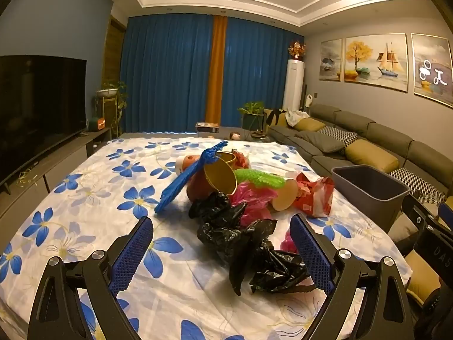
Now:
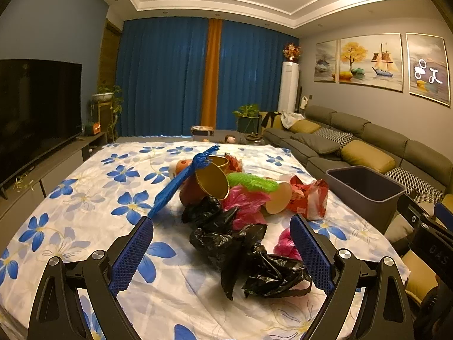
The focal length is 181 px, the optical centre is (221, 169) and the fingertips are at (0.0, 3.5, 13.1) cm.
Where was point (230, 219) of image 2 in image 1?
[239, 215]
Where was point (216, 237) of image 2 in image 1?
[225, 232]
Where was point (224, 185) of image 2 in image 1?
[232, 180]
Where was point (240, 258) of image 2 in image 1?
[248, 253]
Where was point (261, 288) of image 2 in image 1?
[268, 284]
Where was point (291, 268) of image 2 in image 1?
[298, 263]
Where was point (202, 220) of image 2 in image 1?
[209, 215]
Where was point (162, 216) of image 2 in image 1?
[169, 212]
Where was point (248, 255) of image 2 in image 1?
[256, 250]
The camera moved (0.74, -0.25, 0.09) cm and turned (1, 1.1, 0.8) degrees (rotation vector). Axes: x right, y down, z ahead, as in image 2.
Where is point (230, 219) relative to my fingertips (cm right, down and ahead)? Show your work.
In image 1: (239, 215)
Lens distortion: small
Without the rotation = (239, 215) rotated by (-1, -1.1, -0.8) degrees = (236, 218)
Parallax in x = 236 - 230 = 6 px, too small to triangulate
Estimated depth ≈ 23.2 cm
Right of the camera ≈ 1.3 cm
Down from the camera ≈ 6.7 cm
From the fingertips = (right, down, depth) - fingertips = (1.3, 6.7, 23.2) - (0.0, 3.5, 13.1) = (1.3, 3.2, 10.1) cm
Between the fingers? no
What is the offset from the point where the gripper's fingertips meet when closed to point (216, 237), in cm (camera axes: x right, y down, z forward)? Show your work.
In image 1: (225, 232)
Lens distortion: small
Without the rotation = (225, 232) rotated by (-1, -1.1, -0.8) degrees = (222, 236)
Parallax in x = 222 - 216 = 6 px, too small to triangulate
Estimated depth ≈ 19.1 cm
Right of the camera ≈ -0.5 cm
Down from the camera ≈ 7.6 cm
From the fingertips = (right, down, depth) - fingertips = (-0.5, 7.6, 19.1) - (0.0, 3.5, 13.1) = (-0.5, 4.1, 6.0) cm
Between the fingers? no
